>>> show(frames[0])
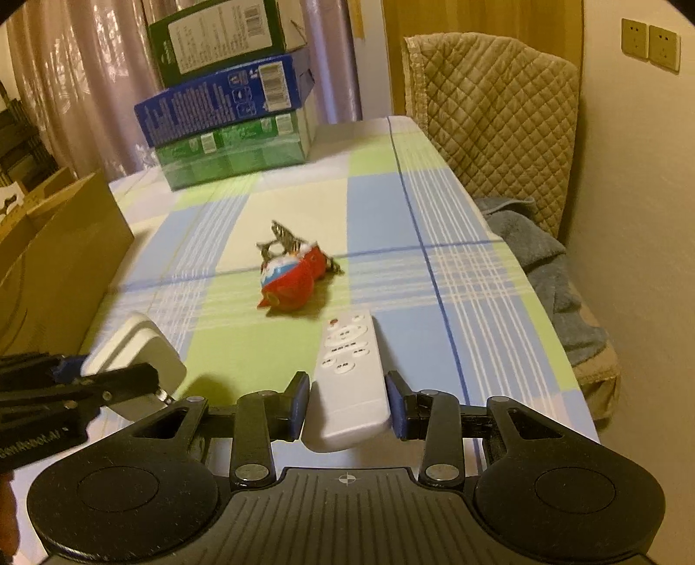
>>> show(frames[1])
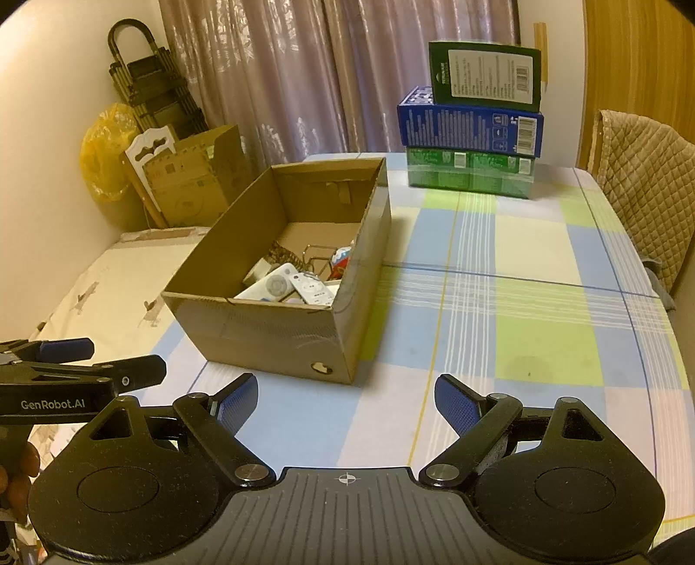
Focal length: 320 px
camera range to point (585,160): 24.5 inches
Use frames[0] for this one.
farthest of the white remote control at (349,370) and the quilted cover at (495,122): The quilted cover
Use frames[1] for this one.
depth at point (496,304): 16.3 inches
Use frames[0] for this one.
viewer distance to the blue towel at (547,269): 22.9 inches
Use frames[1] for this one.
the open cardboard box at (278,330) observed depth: 12.4 inches
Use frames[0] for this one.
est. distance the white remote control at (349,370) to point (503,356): 5.5 inches
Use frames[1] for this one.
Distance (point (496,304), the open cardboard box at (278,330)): 11.4 inches
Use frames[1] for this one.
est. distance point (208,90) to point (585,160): 77.4 inches
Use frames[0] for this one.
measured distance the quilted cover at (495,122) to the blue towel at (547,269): 13.0 inches
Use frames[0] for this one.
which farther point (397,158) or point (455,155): Point (455,155)
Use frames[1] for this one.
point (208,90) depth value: 61.0 inches
